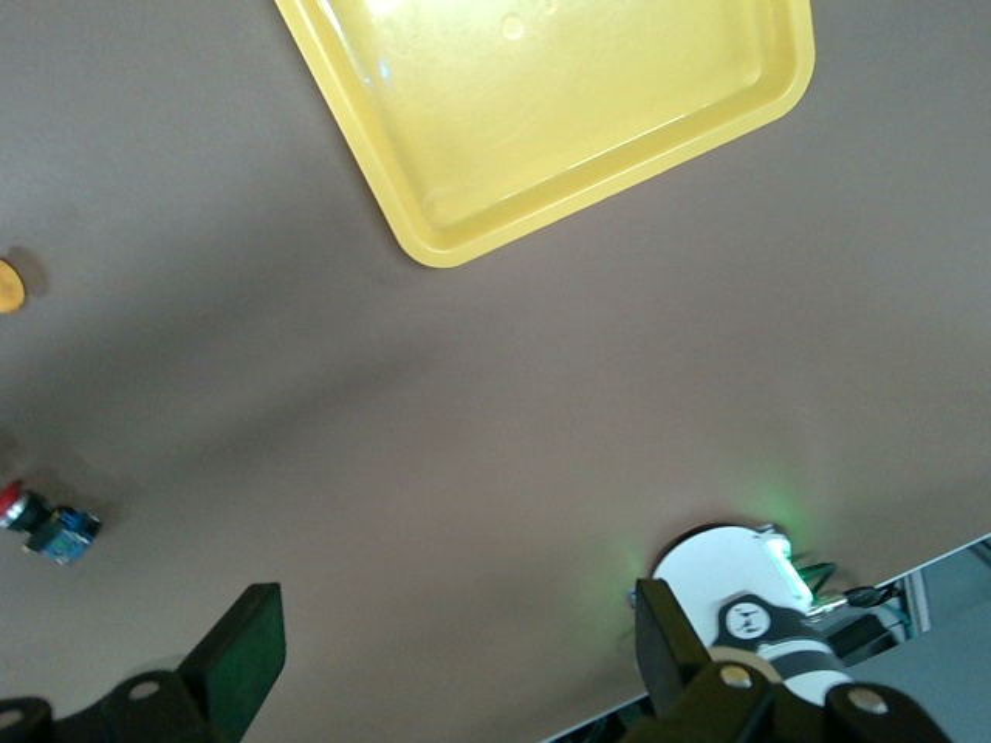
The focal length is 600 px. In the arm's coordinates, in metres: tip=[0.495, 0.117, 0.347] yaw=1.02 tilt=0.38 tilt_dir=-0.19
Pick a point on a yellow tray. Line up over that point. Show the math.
Yellow tray: at (493, 116)
Where the gripper would land: (420, 262)
Error right in the picture ≈ 0.060 m
Error up in the picture ≈ 0.099 m
Picture right, in the arm's axes = (cos(yaw), sin(yaw)) = (cos(1.02), sin(1.02)) = (0.523, 0.852)
Picture up, in the arm's axes = (-sin(yaw), cos(yaw)) = (-0.852, 0.523)
Move = error right × picture right + error up × picture up = 0.060 × (0.523, 0.852) + 0.099 × (-0.852, 0.523) = (-0.053, 0.103) m
Goal = tip + move = (0.495, 0.117) + (-0.053, 0.103) = (0.442, 0.220) m
Length of the move = √((-0.053)² + 0.103²) = 0.116 m
Already lined up (within 0.02 m)? 0.116 ≥ 0.02, so no
